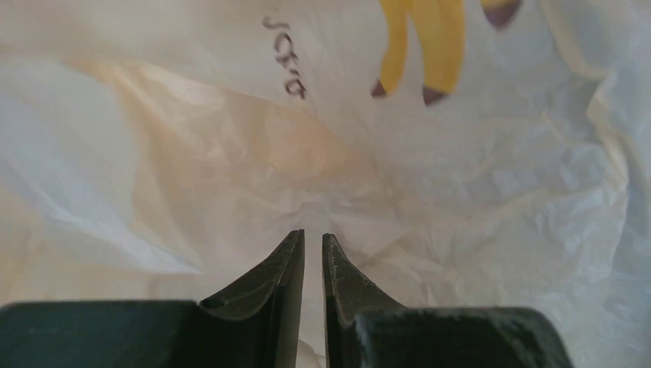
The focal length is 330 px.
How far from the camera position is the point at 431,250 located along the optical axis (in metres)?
0.175

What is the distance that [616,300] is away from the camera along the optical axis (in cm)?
16.0

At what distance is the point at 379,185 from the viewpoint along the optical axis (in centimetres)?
18.1

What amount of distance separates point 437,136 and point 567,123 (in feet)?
0.198

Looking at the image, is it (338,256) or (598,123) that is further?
(598,123)

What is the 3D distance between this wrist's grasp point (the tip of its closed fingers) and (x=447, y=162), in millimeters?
79

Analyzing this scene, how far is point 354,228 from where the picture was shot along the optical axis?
181 millimetres

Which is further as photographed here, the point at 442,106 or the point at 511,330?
the point at 442,106

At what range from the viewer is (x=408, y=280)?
0.579 feet

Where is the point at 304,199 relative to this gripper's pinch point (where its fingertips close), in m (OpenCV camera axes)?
(-0.007, -0.017, 0.039)

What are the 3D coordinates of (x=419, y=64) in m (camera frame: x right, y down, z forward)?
(0.044, -0.061, 0.163)

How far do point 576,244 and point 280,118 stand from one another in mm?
167

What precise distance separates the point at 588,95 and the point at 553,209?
5.5 centimetres

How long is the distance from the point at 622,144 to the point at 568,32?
0.189 feet

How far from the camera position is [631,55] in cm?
14.3

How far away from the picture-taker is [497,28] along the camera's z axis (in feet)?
0.503

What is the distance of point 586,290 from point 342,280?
145 mm

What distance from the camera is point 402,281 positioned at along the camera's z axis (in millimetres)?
176

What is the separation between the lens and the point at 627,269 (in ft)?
0.519

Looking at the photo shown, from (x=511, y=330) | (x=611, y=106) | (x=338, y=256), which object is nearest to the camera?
(x=511, y=330)

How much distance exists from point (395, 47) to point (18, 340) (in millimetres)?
169

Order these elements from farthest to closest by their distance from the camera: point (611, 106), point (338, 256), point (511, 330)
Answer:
1. point (611, 106)
2. point (338, 256)
3. point (511, 330)

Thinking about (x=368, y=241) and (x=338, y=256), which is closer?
(x=338, y=256)

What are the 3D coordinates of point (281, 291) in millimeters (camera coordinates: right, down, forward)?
(-13, 27, 84)

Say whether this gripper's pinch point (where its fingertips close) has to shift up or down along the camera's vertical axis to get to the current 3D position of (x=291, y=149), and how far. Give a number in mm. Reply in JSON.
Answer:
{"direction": "up", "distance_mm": 46}

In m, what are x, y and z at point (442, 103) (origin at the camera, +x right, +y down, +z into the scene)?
(0.056, -0.041, 0.164)

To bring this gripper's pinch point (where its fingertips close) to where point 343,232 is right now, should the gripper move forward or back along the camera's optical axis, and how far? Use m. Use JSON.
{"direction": "forward", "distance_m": 0.032}
